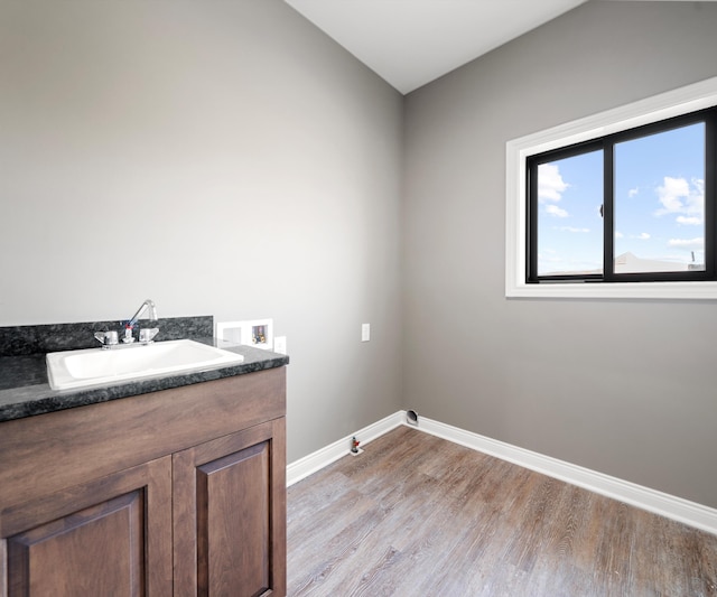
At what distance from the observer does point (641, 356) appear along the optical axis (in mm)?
1667

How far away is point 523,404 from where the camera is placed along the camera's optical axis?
206 centimetres

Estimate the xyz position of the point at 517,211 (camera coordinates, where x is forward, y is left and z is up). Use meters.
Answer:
(2.06, -0.99, 0.55)

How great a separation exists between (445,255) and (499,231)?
412mm

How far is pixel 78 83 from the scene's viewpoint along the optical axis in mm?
1187

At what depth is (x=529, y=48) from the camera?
1.99 meters

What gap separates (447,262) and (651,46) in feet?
4.85

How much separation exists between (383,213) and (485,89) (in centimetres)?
104

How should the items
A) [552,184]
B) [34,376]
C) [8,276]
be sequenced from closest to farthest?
[34,376] < [8,276] < [552,184]

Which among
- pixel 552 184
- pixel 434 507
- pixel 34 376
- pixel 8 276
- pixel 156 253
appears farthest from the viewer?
pixel 552 184

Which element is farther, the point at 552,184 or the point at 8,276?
the point at 552,184

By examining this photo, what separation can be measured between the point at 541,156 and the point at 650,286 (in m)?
1.00

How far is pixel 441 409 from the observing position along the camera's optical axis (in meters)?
2.44

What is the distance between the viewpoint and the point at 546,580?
125 centimetres

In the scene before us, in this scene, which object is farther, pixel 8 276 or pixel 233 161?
pixel 233 161

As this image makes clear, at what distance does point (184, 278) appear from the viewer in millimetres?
1464

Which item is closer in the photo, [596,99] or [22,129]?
[22,129]

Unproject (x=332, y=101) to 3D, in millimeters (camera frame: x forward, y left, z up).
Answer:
(2094, 168, 1260)

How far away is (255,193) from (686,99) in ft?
6.89

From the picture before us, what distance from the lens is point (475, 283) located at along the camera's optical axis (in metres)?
2.25

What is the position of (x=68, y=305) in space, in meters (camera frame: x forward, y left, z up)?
(1.18, 1.04, -0.02)

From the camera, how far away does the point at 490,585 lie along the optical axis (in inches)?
48.4

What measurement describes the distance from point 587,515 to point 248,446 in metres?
1.69
